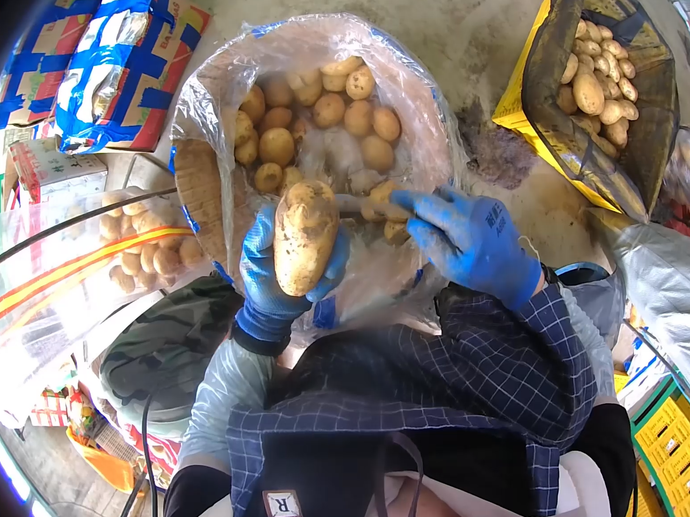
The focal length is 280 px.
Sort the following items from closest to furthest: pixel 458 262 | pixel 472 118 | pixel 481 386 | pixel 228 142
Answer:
pixel 481 386 < pixel 458 262 < pixel 228 142 < pixel 472 118

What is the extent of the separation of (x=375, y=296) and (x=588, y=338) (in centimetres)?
29.7

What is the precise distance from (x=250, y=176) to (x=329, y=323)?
1.181 feet

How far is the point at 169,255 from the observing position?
0.535 metres

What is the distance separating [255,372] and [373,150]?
448 mm

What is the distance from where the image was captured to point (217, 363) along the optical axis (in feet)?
0.929

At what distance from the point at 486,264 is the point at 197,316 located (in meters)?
0.410

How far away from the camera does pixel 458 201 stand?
0.743ft

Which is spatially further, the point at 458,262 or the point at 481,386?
the point at 458,262

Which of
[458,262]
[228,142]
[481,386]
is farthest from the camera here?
[228,142]

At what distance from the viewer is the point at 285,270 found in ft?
0.764

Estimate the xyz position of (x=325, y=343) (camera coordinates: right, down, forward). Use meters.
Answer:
(-0.037, 0.152, 0.476)

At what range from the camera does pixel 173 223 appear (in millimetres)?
532

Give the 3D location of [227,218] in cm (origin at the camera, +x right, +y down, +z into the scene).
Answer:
(-19.8, -6.8, 43.0)

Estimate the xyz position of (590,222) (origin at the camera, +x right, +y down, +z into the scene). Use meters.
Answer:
(0.663, -0.107, 0.519)

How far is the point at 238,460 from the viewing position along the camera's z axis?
15.6 centimetres

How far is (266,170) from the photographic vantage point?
1.670ft

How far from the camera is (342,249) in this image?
0.256m

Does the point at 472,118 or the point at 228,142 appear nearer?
the point at 228,142

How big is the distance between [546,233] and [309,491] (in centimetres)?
73.2

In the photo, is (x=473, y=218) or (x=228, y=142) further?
(x=228, y=142)

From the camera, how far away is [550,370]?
0.165m

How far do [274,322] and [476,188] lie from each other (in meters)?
0.514
